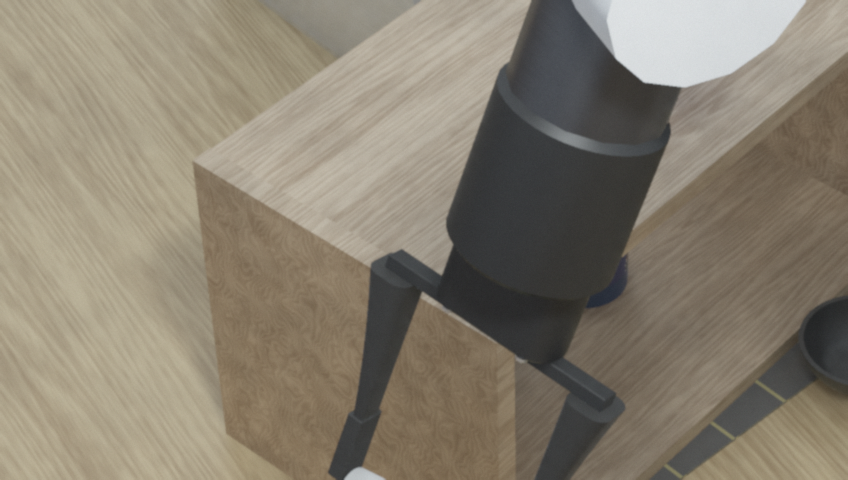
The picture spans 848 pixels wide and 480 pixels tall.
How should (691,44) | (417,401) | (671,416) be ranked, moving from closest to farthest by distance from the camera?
(691,44), (417,401), (671,416)

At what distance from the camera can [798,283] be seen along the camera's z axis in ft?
5.167

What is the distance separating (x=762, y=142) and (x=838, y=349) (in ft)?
0.600

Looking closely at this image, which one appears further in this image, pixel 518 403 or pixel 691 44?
pixel 518 403

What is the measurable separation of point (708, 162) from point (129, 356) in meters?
0.417

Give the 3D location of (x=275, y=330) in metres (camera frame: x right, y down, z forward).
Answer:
(-0.084, 0.051, 1.402)

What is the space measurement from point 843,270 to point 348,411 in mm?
369

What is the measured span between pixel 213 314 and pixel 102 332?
6.36 inches

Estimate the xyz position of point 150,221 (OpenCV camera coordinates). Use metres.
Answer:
(-0.182, -0.012, 1.657)

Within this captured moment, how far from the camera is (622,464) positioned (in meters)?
1.467

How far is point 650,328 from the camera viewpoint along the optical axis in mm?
1549

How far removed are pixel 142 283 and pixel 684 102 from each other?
41.1 centimetres

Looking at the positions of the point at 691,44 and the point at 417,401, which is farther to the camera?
the point at 417,401

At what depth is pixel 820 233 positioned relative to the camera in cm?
160.8

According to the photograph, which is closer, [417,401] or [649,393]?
[417,401]

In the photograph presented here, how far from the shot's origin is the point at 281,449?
1.475m

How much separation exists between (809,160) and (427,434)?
417mm

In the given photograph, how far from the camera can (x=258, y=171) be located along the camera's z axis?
135.7cm

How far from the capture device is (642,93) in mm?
831

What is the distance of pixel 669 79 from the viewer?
816 millimetres

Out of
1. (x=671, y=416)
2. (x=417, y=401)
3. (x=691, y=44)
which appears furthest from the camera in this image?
(x=671, y=416)

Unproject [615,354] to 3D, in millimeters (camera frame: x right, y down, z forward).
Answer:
(118, 70, 1534)

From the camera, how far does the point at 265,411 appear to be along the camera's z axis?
1.463 metres
